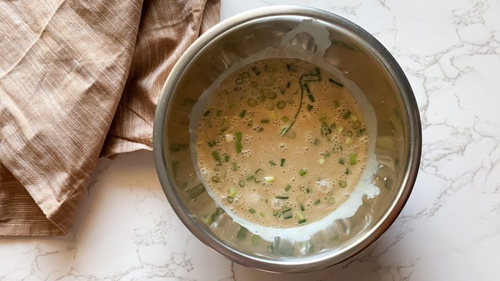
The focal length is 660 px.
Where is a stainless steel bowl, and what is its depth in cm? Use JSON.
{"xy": [355, 69], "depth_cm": 57.1}
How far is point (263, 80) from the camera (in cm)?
59.9
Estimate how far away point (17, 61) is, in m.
0.577
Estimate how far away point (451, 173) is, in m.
0.588
